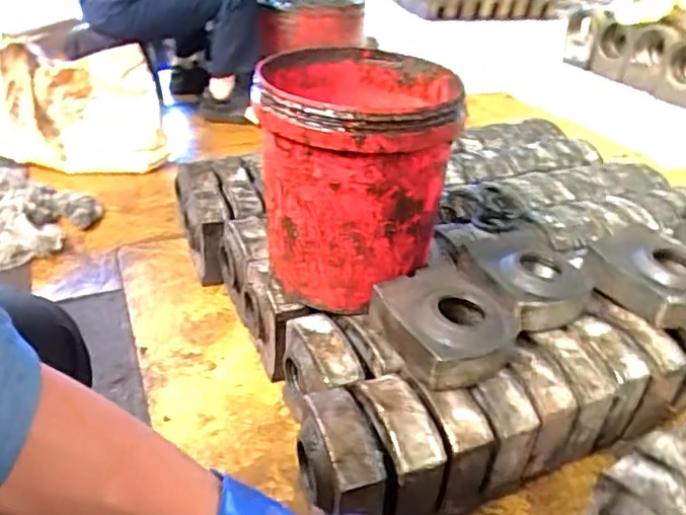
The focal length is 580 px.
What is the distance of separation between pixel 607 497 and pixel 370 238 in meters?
0.46

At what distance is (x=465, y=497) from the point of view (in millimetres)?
833

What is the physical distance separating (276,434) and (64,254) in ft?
2.47

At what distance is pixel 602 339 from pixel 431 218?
0.35 m

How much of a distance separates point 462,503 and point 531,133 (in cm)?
126.1

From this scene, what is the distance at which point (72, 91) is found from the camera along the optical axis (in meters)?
1.80

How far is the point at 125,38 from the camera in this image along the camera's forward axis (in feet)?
6.40

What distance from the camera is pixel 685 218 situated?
122.7 centimetres

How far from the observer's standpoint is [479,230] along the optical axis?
126.8 cm

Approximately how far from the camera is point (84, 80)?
1.78 meters

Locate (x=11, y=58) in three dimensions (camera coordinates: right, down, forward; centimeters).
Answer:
(-100.2, -60.2, 175.2)

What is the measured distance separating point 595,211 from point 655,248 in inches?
13.16

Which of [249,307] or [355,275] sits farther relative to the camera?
[249,307]

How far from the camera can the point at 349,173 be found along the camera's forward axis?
78.0cm

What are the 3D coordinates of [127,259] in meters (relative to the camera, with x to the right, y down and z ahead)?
(-0.524, 0.004, 1.406)

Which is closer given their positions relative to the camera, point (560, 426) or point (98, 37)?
point (560, 426)

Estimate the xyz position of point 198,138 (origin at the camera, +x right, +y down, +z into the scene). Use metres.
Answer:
(-0.570, -0.468, 2.278)

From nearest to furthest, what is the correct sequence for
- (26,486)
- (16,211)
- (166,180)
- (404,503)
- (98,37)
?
(26,486) → (404,503) → (16,211) → (166,180) → (98,37)

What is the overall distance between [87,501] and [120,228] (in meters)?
1.31

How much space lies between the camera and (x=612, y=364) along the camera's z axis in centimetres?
89.8

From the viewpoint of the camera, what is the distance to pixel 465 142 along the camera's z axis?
5.388ft

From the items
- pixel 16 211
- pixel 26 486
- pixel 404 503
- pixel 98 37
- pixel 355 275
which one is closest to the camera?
pixel 26 486

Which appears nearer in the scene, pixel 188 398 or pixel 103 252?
pixel 188 398
